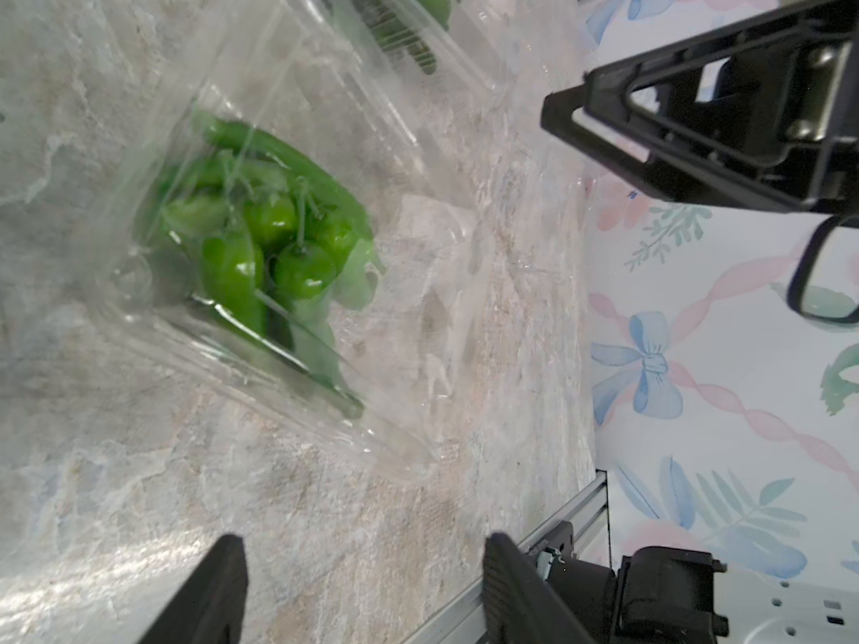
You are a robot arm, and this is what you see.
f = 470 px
- Please estimate the fingertips' distance from the container at pixel 345,363.
- The gap between the jaw tips and the container at pixel 345,363 is about 157 millimeters.
